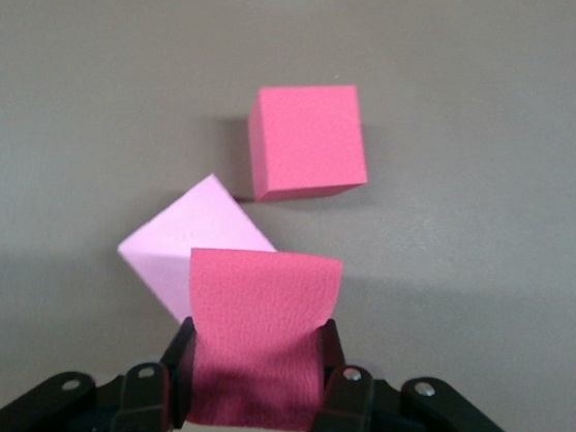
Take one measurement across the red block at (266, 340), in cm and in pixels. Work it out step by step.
True size ≈ 4.5 cm
Edge pixels: (196, 335), (321, 344)
Size in the image = sqrt((321 - 196)^2 + (344 - 335)^2) = 125 px
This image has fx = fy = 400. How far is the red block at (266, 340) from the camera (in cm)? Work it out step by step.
Depth = focal length * true size / size in the image = 400 * 4.5 / 125 = 14.4 cm
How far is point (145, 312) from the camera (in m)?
0.262
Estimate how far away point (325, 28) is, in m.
0.313
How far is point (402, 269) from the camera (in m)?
0.299
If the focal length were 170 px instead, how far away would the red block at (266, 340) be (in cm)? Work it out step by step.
Depth = focal length * true size / size in the image = 170 * 4.5 / 125 = 6.1 cm
